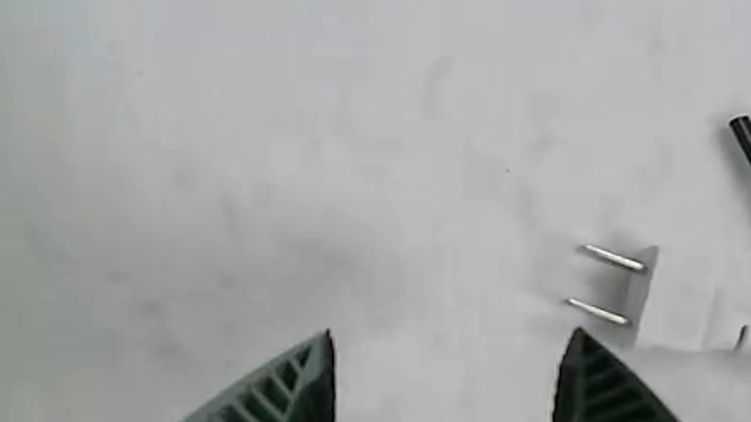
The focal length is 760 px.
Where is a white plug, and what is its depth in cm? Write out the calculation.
Location: (673, 304)
Opposite edges: (674, 347), (704, 274)
Apparent size = √((704 - 674)² + (347 - 274)²) = 79 px
Actual size ≈ 1.8 cm
Distance = focal length × actual size / apparent size = 760 × 1.8 / 79 = 17.3 cm
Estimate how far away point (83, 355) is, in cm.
18.8
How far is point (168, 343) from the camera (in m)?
0.187
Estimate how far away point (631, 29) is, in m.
0.192
